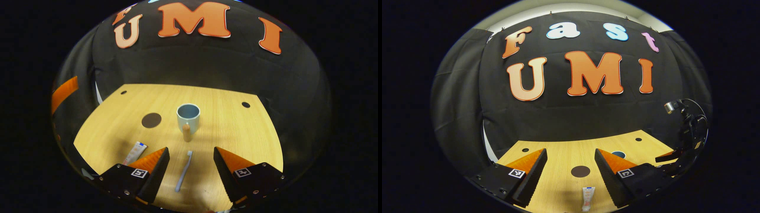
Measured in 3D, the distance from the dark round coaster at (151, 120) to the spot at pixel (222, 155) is two hundred ninety-six millimetres.
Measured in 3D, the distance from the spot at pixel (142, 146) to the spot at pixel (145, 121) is one hundred twenty millimetres.
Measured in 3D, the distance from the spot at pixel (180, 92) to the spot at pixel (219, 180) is four hundred fifty-nine millimetres.
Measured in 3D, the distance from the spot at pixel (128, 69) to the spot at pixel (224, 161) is seven hundred thirty-three millimetres.
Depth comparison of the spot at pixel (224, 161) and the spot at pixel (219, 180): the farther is the spot at pixel (219, 180).
